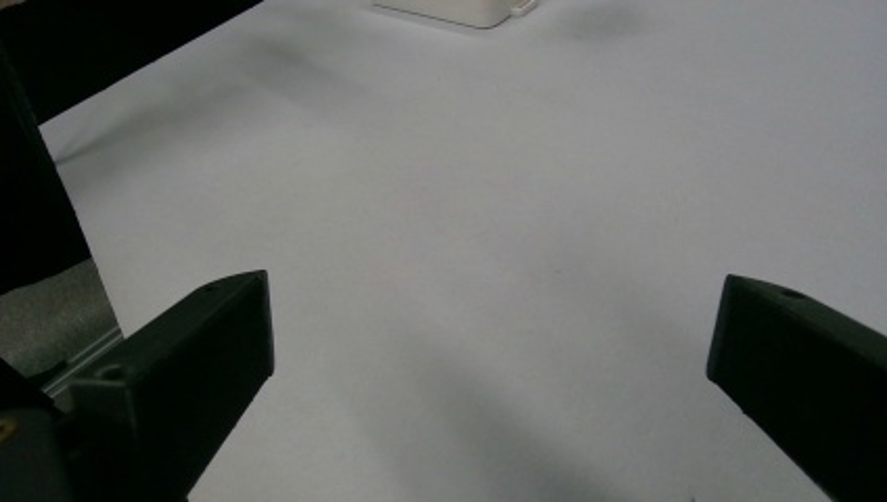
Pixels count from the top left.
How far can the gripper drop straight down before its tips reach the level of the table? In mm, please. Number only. 70
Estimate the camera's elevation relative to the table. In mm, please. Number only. 160
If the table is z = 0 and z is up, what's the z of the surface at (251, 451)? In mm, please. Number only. 0
